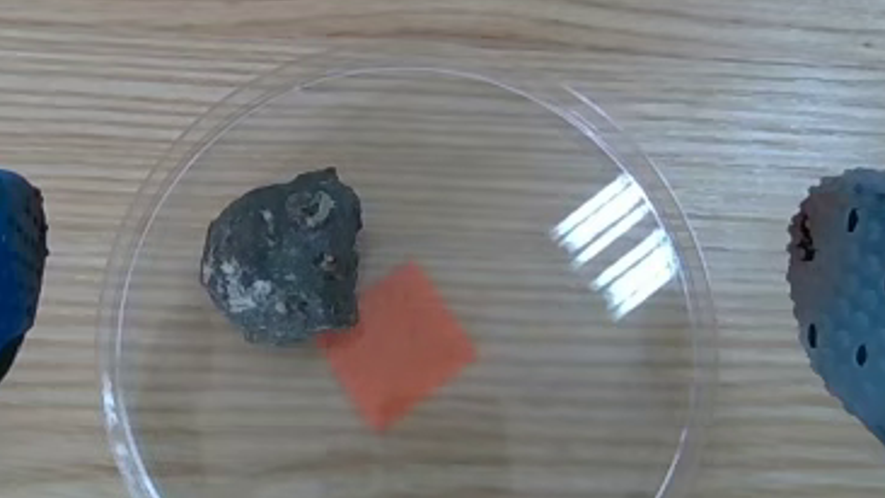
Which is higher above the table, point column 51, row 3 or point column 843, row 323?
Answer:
point column 843, row 323
